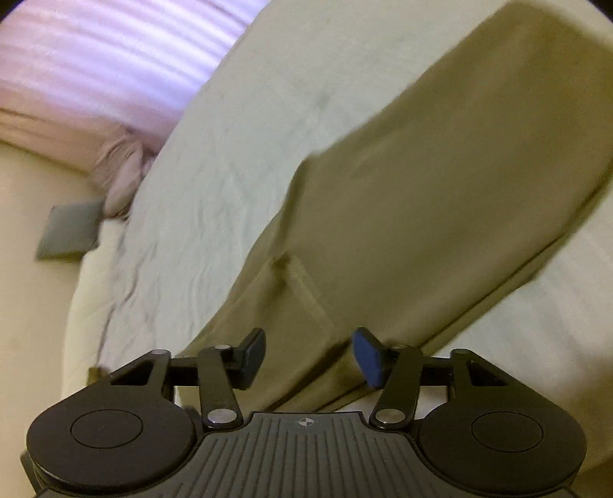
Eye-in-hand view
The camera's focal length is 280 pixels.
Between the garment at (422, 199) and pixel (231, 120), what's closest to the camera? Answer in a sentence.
Looking at the garment at (422, 199) and pixel (231, 120), what sits nearer the lens is the garment at (422, 199).
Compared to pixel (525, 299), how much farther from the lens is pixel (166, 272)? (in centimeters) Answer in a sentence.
The distance from the camera to pixel (166, 272) exceeds that to pixel (525, 299) by 48.6 cm.
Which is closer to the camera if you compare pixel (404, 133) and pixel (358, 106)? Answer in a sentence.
Of pixel (404, 133) and pixel (358, 106), the one in front from the camera's view is pixel (404, 133).
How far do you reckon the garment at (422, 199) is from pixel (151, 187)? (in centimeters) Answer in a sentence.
The segment joining the garment at (422, 199) and pixel (151, 187) has a length of 121.6 cm.
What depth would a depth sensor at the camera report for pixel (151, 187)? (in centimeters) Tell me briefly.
The photo places pixel (151, 187) at a depth of 111.5 cm.
